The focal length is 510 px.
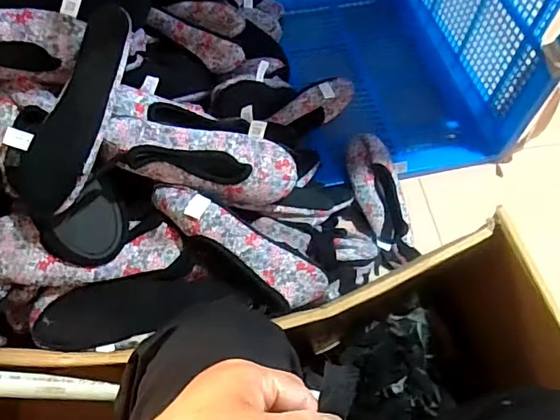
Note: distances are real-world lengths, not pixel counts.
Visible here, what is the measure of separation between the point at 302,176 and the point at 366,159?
0.452 feet

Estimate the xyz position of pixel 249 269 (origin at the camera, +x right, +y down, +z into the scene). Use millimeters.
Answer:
(-38, 74, 639)

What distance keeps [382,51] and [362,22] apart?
101mm

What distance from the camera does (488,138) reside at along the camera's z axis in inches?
42.15

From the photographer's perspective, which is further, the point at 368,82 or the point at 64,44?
the point at 368,82

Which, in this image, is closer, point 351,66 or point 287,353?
point 287,353

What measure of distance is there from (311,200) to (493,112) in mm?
507

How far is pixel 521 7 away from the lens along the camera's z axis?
0.914 m

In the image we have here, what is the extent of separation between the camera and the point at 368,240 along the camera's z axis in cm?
79.4

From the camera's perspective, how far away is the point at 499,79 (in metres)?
1.015

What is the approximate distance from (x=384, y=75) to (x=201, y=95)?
504mm

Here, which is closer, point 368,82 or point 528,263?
point 528,263

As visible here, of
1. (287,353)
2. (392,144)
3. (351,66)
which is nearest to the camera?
(287,353)

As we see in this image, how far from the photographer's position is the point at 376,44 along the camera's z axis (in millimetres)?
1203

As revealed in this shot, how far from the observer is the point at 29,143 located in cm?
62.2

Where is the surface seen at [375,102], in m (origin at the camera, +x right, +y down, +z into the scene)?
(0.202, -0.227, 1.087)

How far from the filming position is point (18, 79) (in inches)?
25.89

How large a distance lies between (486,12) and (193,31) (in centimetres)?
58.0

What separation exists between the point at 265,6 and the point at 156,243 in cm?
71.2

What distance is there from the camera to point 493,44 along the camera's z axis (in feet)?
3.332

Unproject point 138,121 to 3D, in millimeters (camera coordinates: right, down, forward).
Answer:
(-173, -109, 629)

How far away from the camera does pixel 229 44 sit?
2.944 feet

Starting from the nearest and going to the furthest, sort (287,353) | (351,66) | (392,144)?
(287,353) < (392,144) < (351,66)
